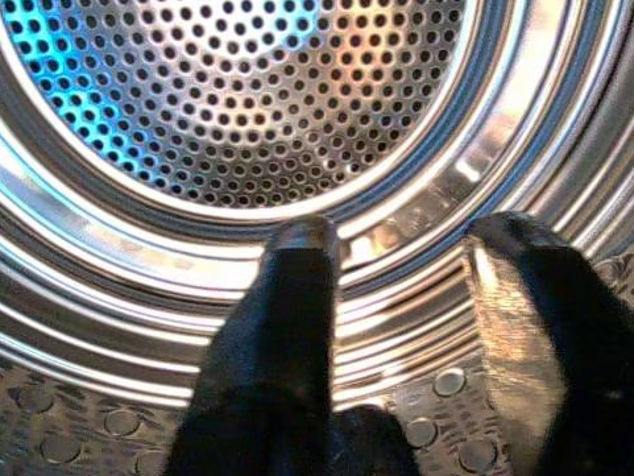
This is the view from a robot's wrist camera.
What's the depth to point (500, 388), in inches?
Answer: About 3.0in
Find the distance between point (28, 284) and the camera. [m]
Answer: About 0.363m
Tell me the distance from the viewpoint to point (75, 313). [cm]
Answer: About 37.1cm
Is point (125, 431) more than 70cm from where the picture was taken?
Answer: No
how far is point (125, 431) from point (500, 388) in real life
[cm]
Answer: About 30.2cm
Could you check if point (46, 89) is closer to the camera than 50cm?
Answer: Yes
